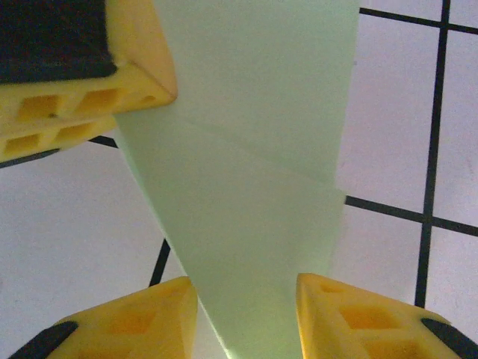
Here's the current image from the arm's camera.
Where does the green paper at pixel 233,162 sit relative to the end effector, in its frame, along all three axes? In meters, please.
left 0.005 m, up 0.024 m, forward 0.048 m
